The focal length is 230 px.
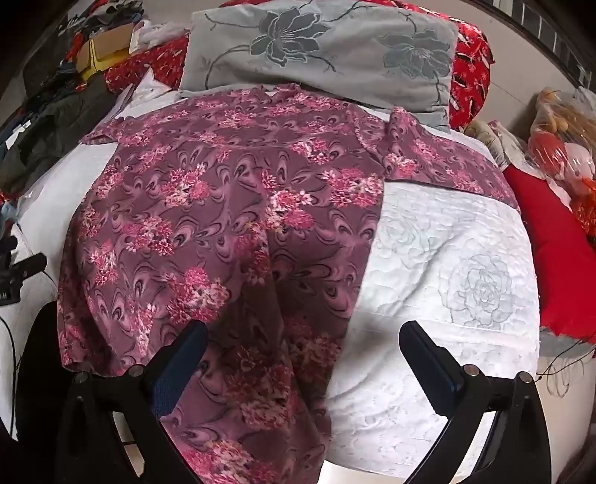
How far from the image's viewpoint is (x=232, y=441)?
0.110m

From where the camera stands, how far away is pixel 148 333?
0.143 metres

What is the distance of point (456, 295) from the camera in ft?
0.585

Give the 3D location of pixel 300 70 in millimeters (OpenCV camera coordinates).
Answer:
(-2, -369, 353)

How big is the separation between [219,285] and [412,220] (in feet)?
0.654

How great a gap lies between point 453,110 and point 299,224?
543 millimetres

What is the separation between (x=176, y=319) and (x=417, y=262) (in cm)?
21.5

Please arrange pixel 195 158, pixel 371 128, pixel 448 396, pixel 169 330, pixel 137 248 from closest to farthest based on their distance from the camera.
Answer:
pixel 448 396 < pixel 169 330 < pixel 137 248 < pixel 195 158 < pixel 371 128

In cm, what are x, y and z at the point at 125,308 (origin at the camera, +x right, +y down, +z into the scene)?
(-17.2, 5.4, 17.0)

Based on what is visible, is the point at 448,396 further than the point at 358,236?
No

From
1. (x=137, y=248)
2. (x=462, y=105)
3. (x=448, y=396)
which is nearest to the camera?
(x=448, y=396)

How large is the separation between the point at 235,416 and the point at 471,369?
0.141 m

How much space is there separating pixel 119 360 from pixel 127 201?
0.181 m

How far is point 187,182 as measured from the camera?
0.227 m

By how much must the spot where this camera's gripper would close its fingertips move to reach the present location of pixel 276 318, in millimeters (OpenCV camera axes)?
(-18, 8, 22)

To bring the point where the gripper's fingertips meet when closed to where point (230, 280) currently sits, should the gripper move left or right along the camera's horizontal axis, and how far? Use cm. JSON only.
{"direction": "left", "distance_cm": 5.7}

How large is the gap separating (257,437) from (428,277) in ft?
0.625

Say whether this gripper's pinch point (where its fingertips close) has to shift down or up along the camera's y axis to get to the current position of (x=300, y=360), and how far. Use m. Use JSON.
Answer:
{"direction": "down", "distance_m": 0.042}

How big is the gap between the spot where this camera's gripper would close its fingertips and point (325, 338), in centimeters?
4.6

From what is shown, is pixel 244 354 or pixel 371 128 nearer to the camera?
pixel 244 354

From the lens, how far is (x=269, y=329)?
0.483 feet

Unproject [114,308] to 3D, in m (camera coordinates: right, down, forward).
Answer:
(-0.194, 0.057, 0.172)

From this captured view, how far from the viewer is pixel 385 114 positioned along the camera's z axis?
36.7 cm

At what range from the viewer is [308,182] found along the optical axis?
0.763ft

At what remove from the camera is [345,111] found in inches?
12.96

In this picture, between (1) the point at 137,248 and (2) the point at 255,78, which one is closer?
(1) the point at 137,248

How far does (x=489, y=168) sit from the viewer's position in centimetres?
29.2
